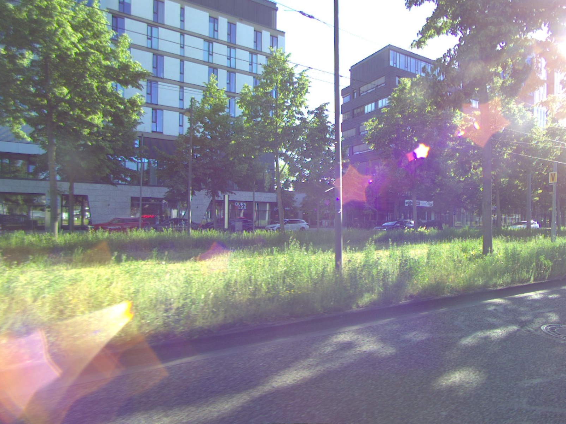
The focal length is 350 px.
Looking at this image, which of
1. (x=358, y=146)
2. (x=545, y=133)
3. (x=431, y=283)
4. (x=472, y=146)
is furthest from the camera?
(x=358, y=146)

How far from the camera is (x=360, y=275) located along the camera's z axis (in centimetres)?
604

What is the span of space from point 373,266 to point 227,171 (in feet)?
72.7

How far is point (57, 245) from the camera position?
39.6ft

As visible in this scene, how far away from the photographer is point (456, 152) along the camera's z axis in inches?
1079

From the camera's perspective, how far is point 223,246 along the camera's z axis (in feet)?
43.7

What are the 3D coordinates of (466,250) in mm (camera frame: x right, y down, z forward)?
(4764, 964, 8775)

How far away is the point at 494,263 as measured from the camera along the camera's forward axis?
24.8 ft

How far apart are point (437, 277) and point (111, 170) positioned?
2452cm

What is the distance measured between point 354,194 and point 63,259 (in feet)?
174

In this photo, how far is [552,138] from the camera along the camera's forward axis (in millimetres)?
31709

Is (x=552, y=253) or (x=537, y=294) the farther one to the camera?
(x=552, y=253)

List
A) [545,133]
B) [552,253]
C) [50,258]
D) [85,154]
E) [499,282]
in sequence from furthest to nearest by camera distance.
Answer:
1. [545,133]
2. [85,154]
3. [50,258]
4. [552,253]
5. [499,282]

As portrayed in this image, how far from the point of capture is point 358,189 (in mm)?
54944

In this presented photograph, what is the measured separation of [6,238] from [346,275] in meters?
11.8

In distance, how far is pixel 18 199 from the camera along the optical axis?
38.6 m

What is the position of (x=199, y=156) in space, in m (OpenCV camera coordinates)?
(-6.62, -4.24, 28.26)

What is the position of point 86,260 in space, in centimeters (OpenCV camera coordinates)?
(-496, 119, 910)

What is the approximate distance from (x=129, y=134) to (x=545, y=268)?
24.2m

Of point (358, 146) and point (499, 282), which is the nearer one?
point (499, 282)

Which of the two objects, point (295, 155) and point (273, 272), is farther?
point (295, 155)

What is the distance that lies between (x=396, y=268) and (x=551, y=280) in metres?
3.99

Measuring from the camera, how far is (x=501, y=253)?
790 cm
